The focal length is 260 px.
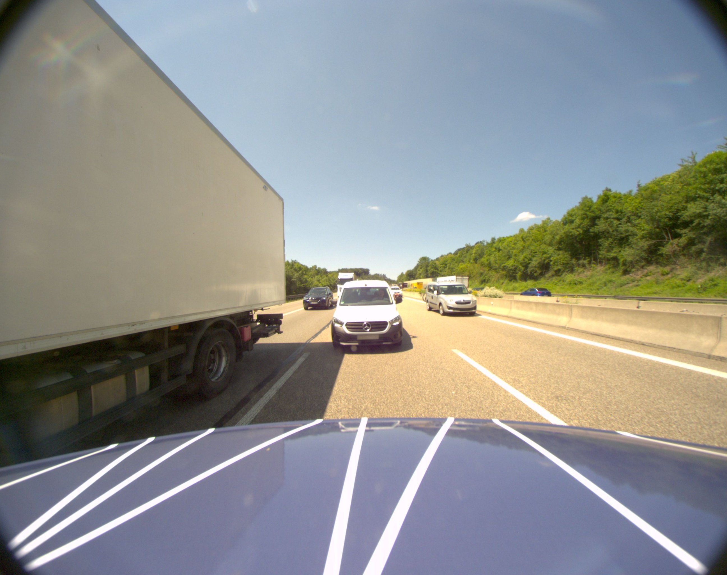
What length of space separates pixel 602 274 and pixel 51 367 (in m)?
53.0

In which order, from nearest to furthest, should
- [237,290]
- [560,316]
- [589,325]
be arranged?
[237,290] < [589,325] < [560,316]

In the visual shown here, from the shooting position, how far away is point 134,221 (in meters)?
2.45

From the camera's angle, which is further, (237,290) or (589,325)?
(589,325)

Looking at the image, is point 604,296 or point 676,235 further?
point 676,235

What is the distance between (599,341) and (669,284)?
32691 millimetres

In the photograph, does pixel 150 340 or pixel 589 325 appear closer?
pixel 150 340

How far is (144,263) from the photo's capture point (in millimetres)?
2538

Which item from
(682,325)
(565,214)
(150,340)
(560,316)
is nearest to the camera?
(150,340)

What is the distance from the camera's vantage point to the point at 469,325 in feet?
35.2

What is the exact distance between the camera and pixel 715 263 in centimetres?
2671

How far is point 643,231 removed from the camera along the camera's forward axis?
110 feet

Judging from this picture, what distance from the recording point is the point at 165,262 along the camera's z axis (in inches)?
111

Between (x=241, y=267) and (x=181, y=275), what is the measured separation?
4.71 ft

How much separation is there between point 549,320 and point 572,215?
1954 inches

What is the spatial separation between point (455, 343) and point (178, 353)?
661 cm

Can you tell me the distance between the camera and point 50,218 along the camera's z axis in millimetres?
1789

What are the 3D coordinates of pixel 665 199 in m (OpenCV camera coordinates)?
(37.50, -11.28, 31.90)

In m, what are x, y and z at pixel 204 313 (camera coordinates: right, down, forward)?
(-2.16, 0.31, 3.44)

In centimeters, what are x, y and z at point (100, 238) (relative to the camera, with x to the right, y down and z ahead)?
(-220, -43, 213)

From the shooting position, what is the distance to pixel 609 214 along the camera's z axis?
1487 inches

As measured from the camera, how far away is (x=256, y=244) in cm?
507

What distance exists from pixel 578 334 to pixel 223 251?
9.82m
